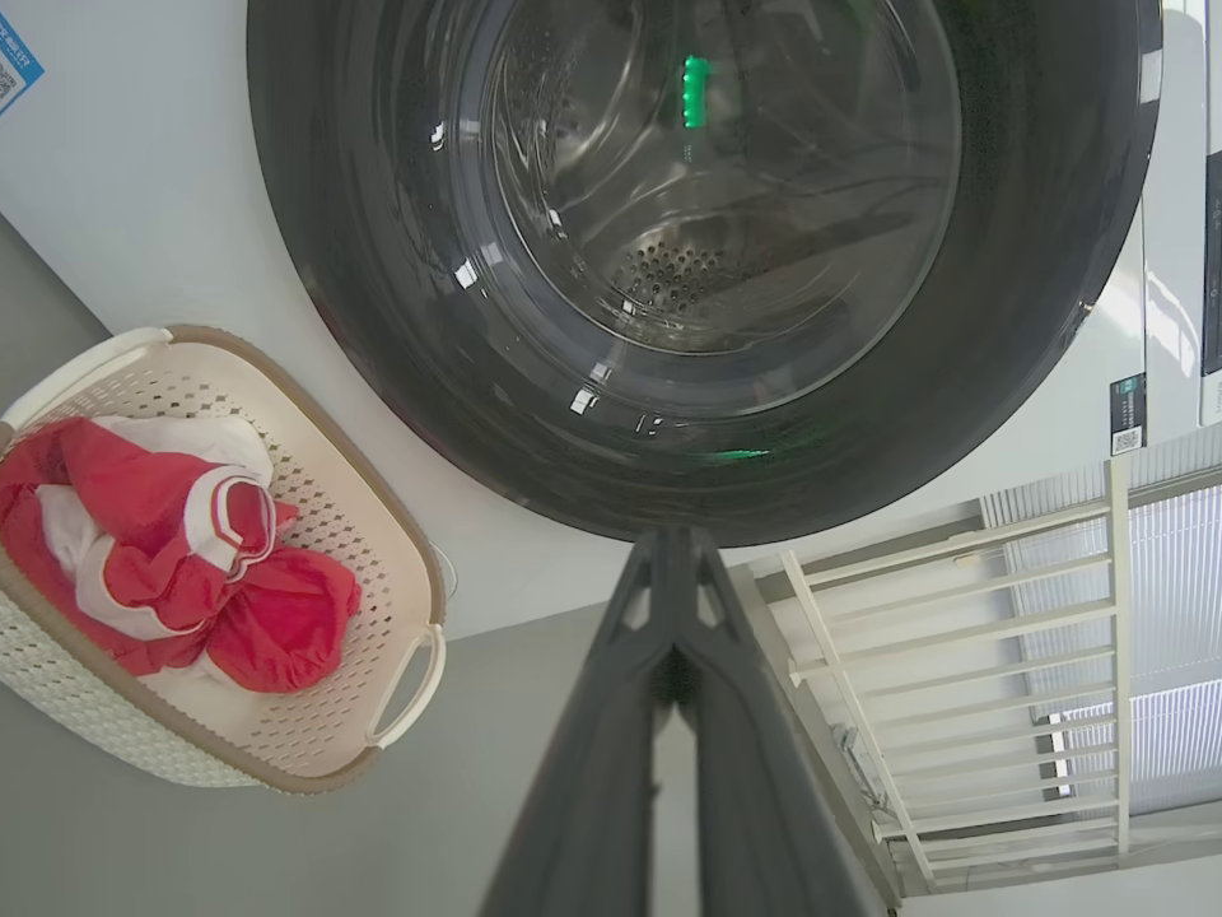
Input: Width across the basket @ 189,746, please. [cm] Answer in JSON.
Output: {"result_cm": 28.0}
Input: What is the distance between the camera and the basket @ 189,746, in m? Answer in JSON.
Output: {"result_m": 0.336}
